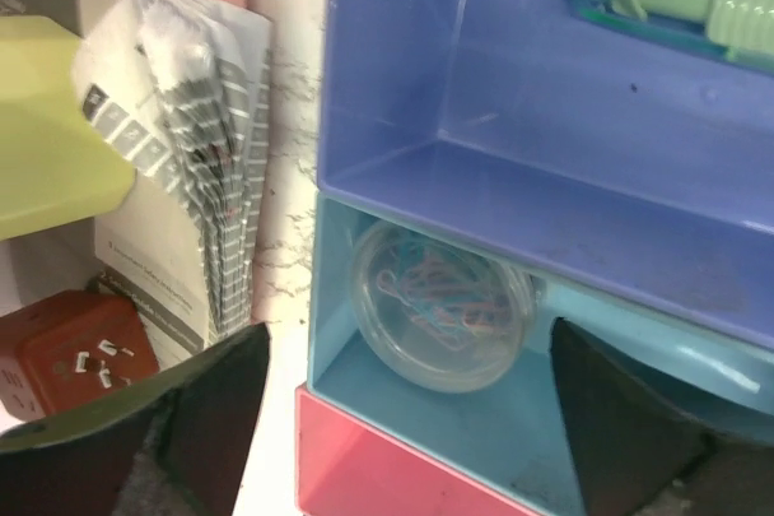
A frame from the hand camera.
Query: Is the fingertip distance to the light-blue plastic bin at <509, 438> shorter than 80mm?
A: No B: Yes
Result: B
Query: Tell me whether the jaws would still fall short of the purple-blue bin at <573, 190> once pushed 50mm along their axis.
A: No B: Yes
Result: A
Query: Would you say the purple-blue bin at <573, 190> is left or right of the gripper?
A: right B: left
Result: A
